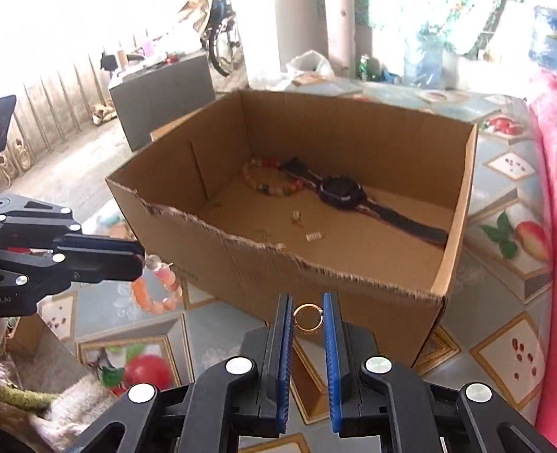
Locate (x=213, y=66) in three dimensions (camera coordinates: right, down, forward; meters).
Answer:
(-0.475, -1.102, 2.000)

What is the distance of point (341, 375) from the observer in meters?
0.07

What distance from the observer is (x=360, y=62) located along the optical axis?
191.8 centimetres

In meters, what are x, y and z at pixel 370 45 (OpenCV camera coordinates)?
(0.604, -1.245, 1.886)

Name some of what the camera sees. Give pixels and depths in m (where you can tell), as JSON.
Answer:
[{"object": "table", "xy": [205, 337], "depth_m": 0.264}, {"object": "pink bead bracelet", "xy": [155, 285]}, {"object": "small gold ring", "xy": [305, 314]}]

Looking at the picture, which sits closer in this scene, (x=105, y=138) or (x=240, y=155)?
(x=240, y=155)

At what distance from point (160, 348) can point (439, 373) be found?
0.23m

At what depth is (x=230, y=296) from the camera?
0.881ft

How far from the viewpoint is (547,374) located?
17.0cm

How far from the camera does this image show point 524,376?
0.545ft

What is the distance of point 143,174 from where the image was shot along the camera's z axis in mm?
305

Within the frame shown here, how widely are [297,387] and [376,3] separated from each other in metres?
2.22

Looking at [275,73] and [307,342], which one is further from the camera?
[275,73]

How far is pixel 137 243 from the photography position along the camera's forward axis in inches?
6.93

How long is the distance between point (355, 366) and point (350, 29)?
2178 mm

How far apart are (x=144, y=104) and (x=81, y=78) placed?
1.13 m

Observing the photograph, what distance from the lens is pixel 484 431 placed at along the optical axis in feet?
0.15

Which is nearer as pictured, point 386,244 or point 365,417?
point 365,417
